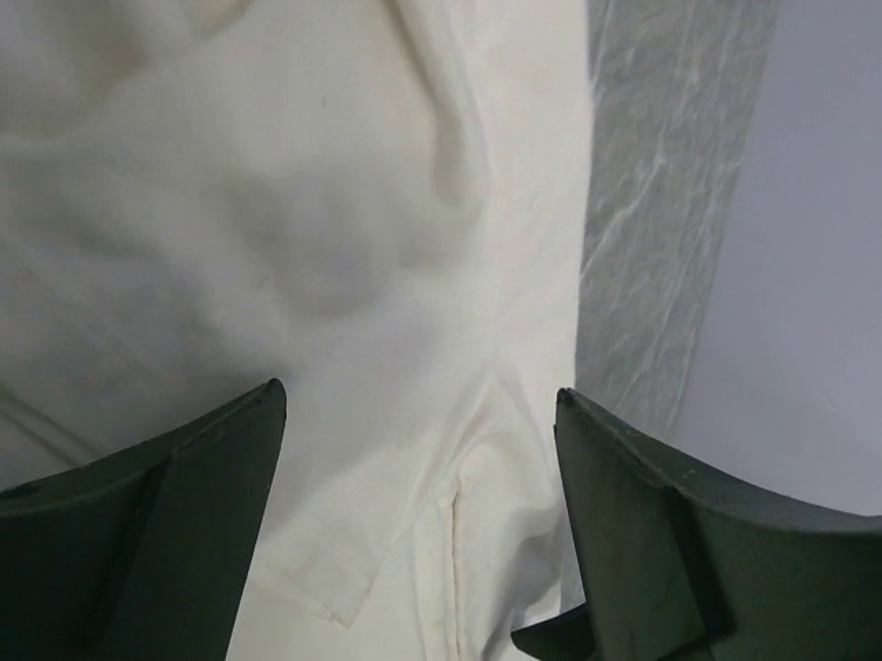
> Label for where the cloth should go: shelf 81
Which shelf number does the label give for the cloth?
The label gives shelf 81.
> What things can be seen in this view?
A pale, creased cloth, a grey marbled surface, a plain pale grey area and two dark gripper fingers are in view.
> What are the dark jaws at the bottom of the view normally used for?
Gripping and picking up objects.
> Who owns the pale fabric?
Can't tell from the photo.
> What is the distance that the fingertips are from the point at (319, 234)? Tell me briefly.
My estimate: 2 inches.
